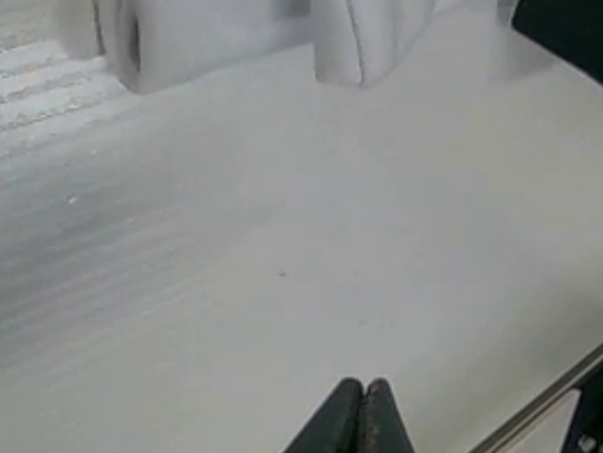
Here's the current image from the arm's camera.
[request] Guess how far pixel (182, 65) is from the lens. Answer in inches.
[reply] Approximately 8.1 in.
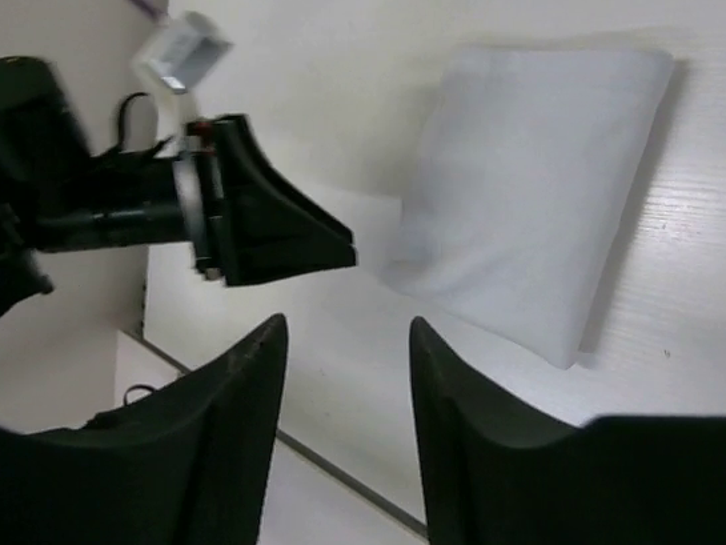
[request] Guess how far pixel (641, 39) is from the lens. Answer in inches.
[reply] Approximately 12.1 in.
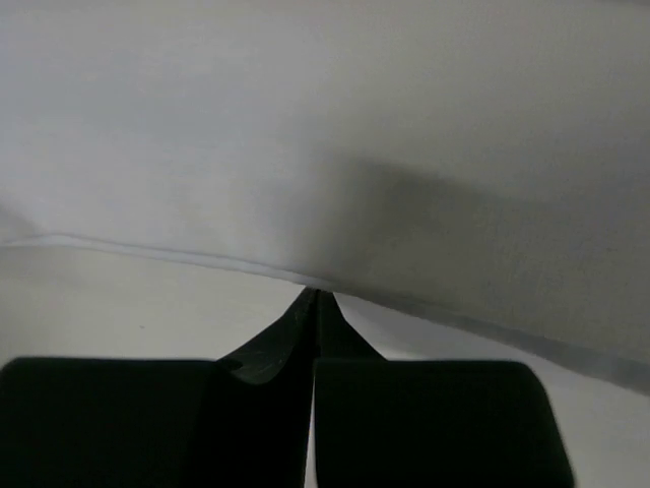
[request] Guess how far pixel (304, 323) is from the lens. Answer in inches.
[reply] Approximately 4.1 in.
